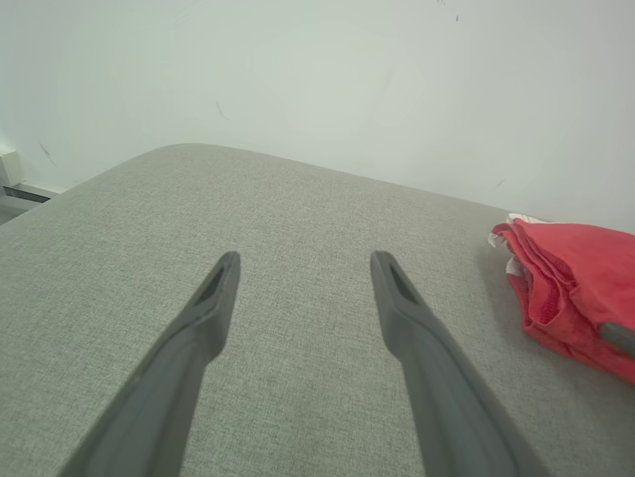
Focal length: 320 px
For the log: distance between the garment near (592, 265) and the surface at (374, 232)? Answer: About 0.188 m.
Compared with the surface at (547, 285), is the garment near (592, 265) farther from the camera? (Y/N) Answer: Y.
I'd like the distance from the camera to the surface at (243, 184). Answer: About 0.390 m.
